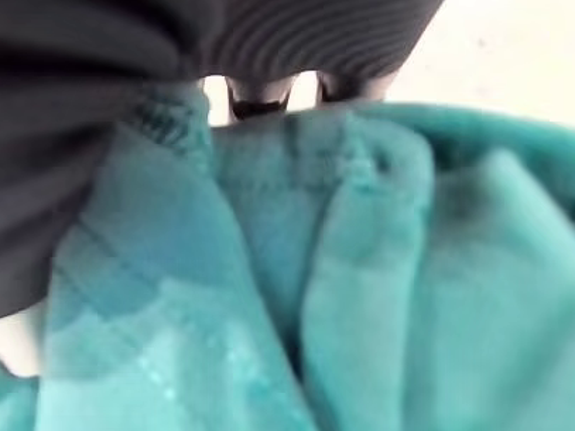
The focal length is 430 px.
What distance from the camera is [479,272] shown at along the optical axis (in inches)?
3.27

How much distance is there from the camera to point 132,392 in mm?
66

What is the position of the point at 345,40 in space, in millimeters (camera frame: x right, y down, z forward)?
(10, -32, 85)

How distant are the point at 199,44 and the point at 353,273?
0.154ft

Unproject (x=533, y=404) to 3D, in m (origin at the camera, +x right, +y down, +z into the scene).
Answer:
(0.040, 0.032, 0.075)

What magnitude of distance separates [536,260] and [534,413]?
0.086 feet

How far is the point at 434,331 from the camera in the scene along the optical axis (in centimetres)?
8.0

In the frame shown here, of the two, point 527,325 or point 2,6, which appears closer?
point 2,6

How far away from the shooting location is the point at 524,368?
7.7 centimetres

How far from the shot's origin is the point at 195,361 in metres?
0.069

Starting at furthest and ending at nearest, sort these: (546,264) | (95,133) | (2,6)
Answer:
(546,264) → (95,133) → (2,6)

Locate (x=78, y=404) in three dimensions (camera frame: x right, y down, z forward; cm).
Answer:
(-3.5, 3.2, 6.5)

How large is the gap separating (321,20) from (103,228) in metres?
0.052

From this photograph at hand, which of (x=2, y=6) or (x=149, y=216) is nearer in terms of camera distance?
(x=2, y=6)

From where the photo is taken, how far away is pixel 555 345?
0.079 m

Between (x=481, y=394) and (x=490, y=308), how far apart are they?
0.015m

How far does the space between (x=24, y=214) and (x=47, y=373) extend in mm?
29

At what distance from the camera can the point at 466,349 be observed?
0.078 meters

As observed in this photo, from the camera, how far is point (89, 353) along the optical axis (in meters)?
0.067

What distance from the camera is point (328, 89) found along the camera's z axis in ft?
0.336

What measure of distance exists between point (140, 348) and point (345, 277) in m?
0.039

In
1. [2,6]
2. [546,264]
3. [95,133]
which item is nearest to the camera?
[2,6]

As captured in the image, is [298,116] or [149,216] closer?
[149,216]
